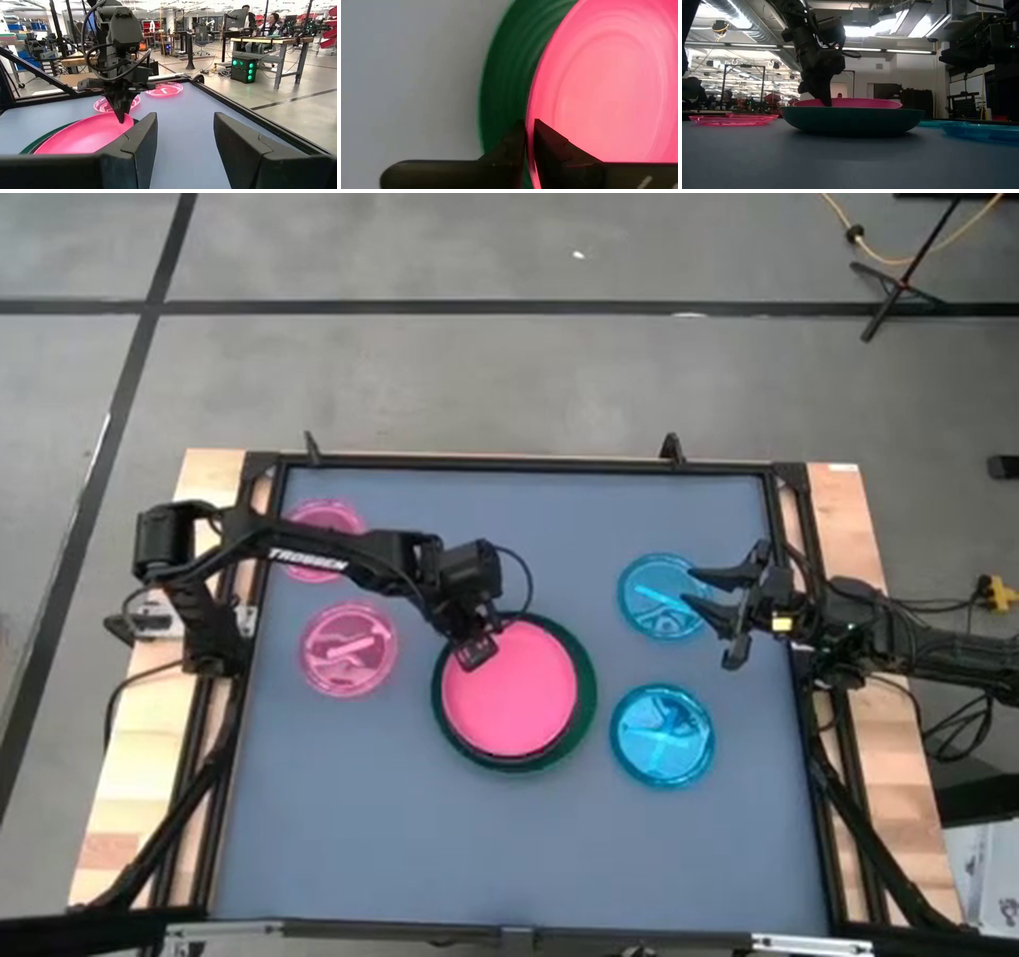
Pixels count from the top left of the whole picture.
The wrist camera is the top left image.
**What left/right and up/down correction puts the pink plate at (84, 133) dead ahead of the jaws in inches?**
left by 8.1, then down by 6.6

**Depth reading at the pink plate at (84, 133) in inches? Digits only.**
15.5

